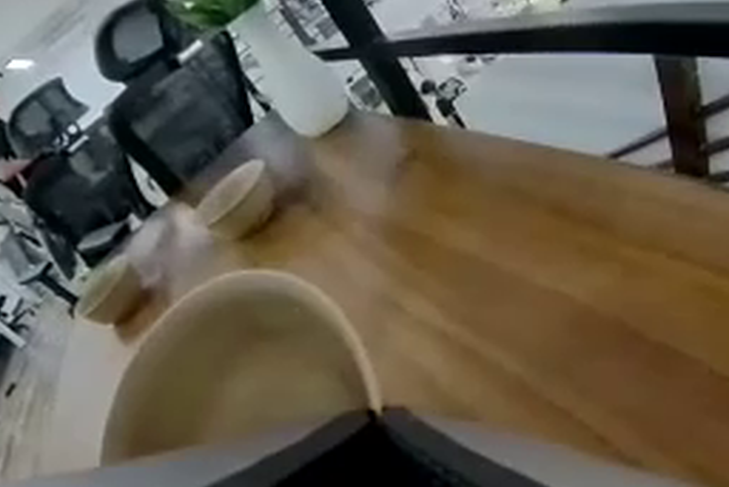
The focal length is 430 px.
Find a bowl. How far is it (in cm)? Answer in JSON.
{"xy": [229, 215], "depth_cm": 52.0}
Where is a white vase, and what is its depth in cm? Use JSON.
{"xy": [306, 86], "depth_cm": 62.3}
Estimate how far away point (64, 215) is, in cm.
142.0
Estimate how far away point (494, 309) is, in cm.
25.5
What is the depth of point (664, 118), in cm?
207.6
